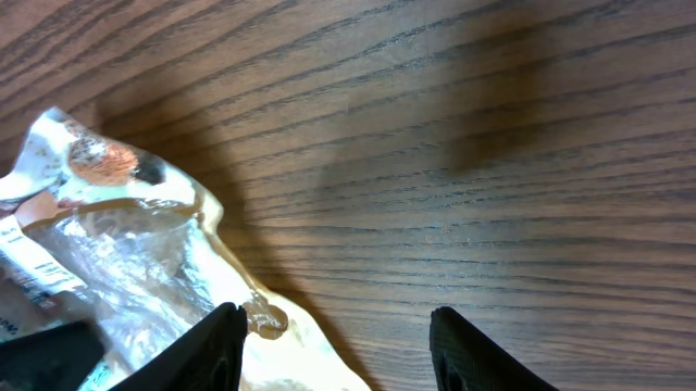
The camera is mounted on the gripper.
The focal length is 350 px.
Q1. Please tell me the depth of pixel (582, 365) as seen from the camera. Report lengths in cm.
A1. Pixel (582, 365) appears at a camera distance of 14.0 cm.

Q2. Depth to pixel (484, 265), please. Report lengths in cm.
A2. Relative to the camera, pixel (484, 265) sits at a depth of 13.2 cm.

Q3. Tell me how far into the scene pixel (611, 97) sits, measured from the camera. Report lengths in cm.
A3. The photo places pixel (611, 97) at a depth of 9.8 cm.

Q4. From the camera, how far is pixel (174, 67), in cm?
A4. The distance from the camera to pixel (174, 67) comes out to 13.1 cm.

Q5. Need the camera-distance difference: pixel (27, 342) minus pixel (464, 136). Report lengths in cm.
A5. The distance from the camera to pixel (27, 342) minus the distance to pixel (464, 136) comes out to 5.1 cm.

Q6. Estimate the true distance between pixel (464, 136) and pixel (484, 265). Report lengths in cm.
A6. The distance separating pixel (464, 136) and pixel (484, 265) is roughly 5.1 cm.

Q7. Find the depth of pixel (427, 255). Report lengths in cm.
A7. Pixel (427, 255) has a depth from the camera of 13.7 cm.

